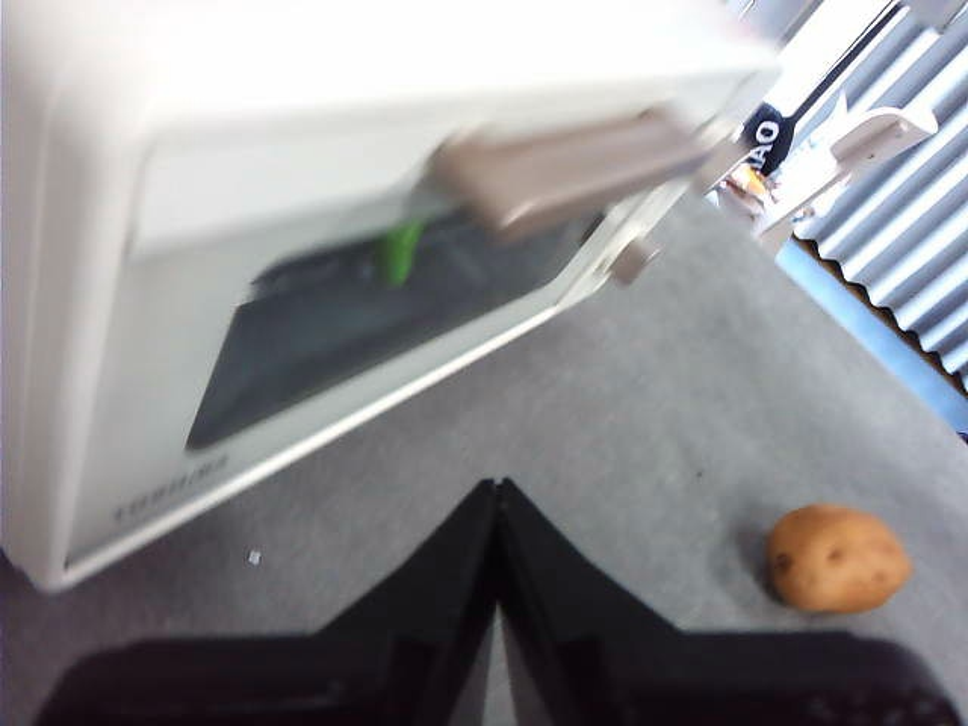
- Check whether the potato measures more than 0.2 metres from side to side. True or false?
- false
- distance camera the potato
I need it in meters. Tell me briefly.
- Close to 0.389 metres.
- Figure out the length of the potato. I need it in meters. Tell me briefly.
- Around 0.087 metres, longest side.
